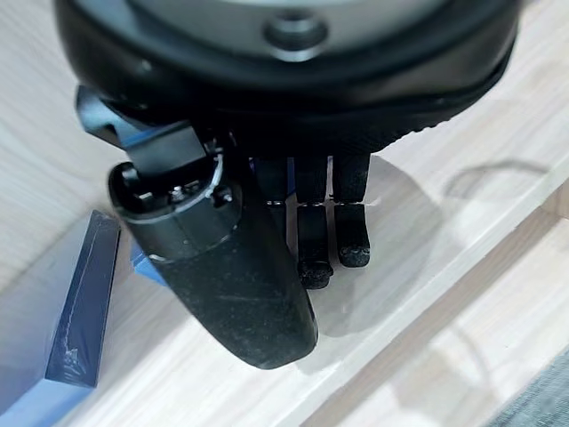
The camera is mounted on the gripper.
1. In this picture, how far from the camera is point (513, 214)? I need it in centimetres. Round it. Say it as you would aloud.
Thirteen centimetres.
2. Depth estimate for point (66, 322), please. I need it in centimetres. Round it. Say it as you would aloud.
Twenty-one centimetres.
3. Give the depth of point (244, 373) relative to the camera. I need it in centimetres. Round it. Say it as you would aloud.
Fifteen centimetres.
4. Tell me how far it is between point (388, 278) and point (66, 322). I need it in centimetres. Round it. Say it as you would aloud.
Twenty-four centimetres.
5. Please report how much more distance separates the camera from point (108, 337) than from point (515, 358). I need it in centimetres. Round it. Say it as you would aloud.
Twelve centimetres.
6. What's the camera's distance to point (388, 278)? I need it in centimetres. Round it. Say it as you would aloud.
Fifteen centimetres.
